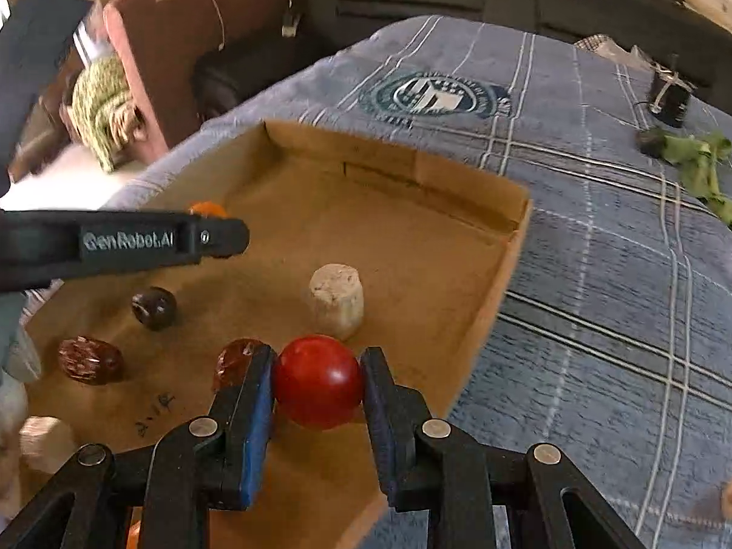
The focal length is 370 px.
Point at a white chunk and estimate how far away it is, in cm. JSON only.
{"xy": [337, 301], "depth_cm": 16.0}
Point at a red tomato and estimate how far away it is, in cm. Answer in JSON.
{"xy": [318, 381], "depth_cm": 10.2}
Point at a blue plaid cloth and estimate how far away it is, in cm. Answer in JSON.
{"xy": [624, 266], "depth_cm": 17.2}
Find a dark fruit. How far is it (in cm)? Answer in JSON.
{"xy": [152, 307], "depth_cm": 18.9}
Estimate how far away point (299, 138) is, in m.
0.264
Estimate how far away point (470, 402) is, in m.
0.150
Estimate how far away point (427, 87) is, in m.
0.351
